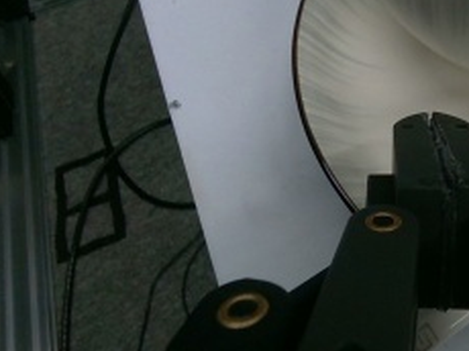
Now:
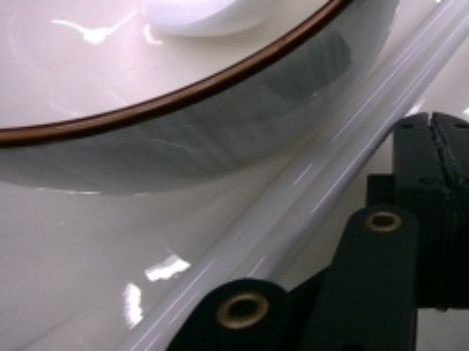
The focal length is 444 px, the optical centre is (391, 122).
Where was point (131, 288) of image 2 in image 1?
hidden
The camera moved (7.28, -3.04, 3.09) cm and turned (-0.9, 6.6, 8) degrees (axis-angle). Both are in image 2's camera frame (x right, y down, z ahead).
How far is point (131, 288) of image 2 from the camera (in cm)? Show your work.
Same point in image 1: hidden, so can't triangulate
Depth ≈ 11.0 cm
